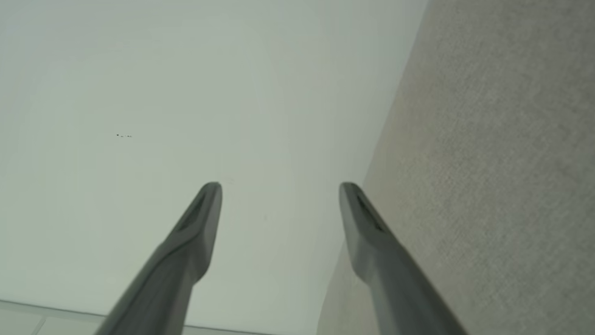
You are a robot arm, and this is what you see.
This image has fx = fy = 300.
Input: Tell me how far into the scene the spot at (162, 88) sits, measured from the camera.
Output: About 23.6 inches.
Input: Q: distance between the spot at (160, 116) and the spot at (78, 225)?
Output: About 18.6 inches.
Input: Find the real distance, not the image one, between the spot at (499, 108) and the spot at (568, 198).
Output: About 3.0 inches.
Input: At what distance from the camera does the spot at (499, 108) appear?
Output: About 8.2 inches.
